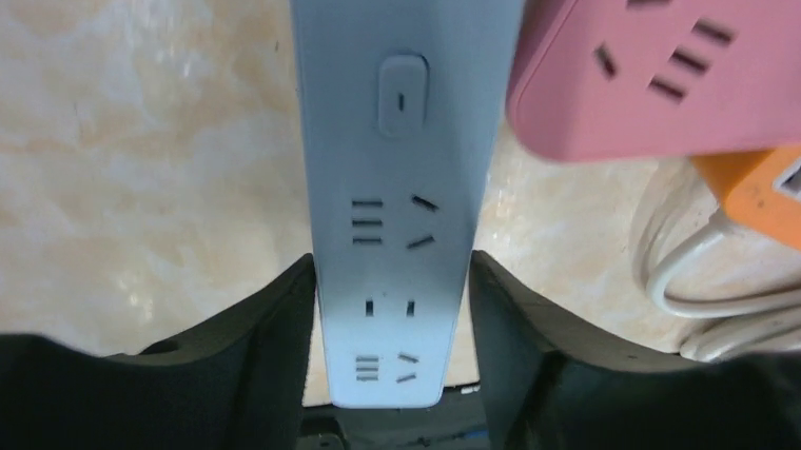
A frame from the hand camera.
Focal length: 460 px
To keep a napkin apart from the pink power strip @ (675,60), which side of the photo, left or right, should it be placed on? left
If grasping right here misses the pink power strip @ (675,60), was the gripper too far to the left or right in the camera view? left
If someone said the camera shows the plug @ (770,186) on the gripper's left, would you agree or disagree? disagree
